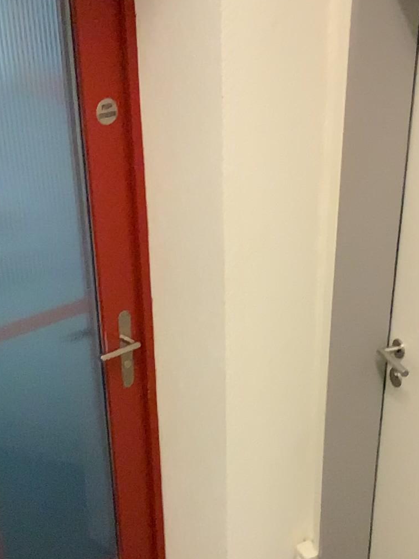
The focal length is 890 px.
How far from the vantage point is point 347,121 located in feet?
6.67

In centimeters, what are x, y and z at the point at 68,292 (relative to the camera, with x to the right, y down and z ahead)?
(-35, 3, 224)

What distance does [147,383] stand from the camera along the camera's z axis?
240 centimetres

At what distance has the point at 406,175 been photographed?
2.09m

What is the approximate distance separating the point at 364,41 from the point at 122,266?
0.82 meters

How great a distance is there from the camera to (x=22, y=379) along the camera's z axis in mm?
2223

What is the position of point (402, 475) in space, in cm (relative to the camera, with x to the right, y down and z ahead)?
(51, 52, 232)

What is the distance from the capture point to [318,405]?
2.43 meters

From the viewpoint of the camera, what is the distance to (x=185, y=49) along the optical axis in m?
1.95

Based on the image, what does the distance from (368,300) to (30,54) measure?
994 millimetres

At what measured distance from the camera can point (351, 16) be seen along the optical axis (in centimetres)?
194

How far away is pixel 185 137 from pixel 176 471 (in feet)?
3.14

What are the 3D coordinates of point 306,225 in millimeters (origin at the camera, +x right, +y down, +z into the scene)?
(241, -134, 2223)

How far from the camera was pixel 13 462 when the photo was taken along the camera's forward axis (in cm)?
229

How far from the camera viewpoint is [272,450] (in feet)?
8.06
